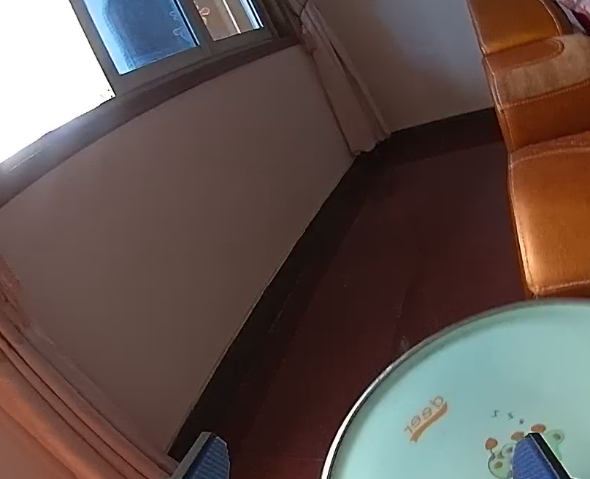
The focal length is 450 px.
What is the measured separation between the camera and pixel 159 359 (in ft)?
3.83

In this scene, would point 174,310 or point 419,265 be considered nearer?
point 174,310

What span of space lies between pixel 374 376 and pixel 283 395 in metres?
0.28

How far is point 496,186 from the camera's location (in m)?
1.83

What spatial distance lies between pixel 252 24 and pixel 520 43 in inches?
58.56

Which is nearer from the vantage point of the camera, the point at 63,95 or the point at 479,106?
the point at 63,95

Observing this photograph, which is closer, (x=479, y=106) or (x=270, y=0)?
(x=270, y=0)

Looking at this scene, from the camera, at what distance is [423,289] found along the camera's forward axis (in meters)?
1.42

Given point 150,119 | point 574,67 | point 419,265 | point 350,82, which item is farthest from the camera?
point 350,82

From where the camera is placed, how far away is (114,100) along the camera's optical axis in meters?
1.24

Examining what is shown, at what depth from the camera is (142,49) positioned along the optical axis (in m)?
1.48

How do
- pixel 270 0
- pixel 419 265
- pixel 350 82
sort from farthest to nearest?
pixel 350 82
pixel 270 0
pixel 419 265

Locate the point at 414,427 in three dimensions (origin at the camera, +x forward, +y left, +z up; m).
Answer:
(0.271, -0.077, -0.123)

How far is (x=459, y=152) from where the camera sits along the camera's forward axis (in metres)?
2.36

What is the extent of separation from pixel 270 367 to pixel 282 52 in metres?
1.52

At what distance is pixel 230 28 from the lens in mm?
2072

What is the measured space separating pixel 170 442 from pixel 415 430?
102.5 centimetres

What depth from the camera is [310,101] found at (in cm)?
227.9

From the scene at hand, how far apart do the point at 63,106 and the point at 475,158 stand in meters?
1.91

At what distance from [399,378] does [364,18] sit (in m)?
2.56

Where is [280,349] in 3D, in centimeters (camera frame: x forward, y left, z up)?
(148.3, 5.1, -36.6)

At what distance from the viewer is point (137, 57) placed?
146.4cm

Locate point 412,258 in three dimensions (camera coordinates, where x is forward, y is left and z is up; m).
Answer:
(1.623, -0.432, -0.065)
